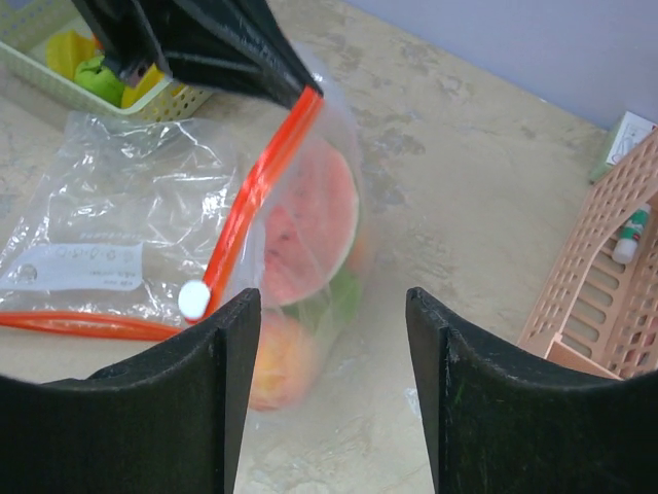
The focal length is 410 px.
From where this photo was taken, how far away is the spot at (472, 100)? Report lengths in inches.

22.3 inches.

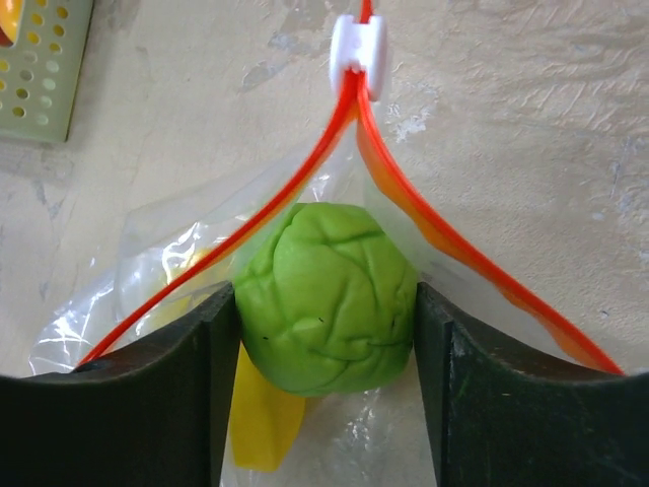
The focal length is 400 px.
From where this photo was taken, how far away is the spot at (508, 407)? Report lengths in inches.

2.7 inches.

